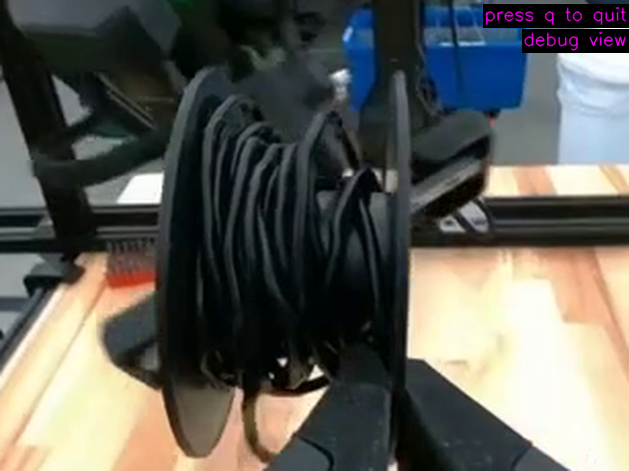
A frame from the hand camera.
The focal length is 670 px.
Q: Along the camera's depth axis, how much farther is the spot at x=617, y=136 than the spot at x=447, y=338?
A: Roughly 110.8 cm farther from the camera.
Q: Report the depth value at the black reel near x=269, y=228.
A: It's 12.5 cm away.
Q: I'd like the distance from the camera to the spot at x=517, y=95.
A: Looks like 201.1 cm.
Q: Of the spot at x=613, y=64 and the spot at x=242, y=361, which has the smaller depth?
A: The spot at x=242, y=361.
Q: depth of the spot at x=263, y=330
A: Depth: 12.5 cm.
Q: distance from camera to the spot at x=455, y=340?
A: Looks like 56.5 cm.
